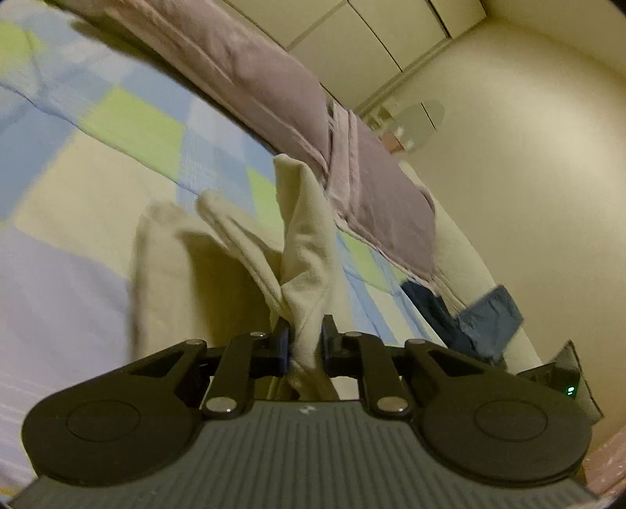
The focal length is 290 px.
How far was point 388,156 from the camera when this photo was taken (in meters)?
1.026

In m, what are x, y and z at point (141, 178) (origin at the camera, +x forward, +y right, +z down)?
(0.276, -0.185, -0.084)

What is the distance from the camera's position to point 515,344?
944 mm

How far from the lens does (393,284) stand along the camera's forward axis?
79.0 cm

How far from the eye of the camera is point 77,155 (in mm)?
209

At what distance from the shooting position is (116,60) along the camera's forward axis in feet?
1.197

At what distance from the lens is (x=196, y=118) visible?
0.482m

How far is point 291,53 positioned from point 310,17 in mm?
343

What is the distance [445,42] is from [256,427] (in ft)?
10.408

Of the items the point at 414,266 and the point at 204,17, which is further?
the point at 414,266

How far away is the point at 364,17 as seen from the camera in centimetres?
175.7

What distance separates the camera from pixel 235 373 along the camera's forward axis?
73 mm

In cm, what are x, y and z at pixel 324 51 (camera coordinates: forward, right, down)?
(192.9, 12.8, -163.1)

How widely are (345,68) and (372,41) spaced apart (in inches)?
13.91

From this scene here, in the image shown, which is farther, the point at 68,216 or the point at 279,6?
the point at 279,6

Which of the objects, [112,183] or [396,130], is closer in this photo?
[112,183]

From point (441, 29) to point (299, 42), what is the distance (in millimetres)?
1428

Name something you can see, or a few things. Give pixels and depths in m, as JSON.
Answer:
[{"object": "cream fleece garment", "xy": [305, 250], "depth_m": 0.153}, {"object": "dark blue cloth", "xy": [469, 317], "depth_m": 1.038}]
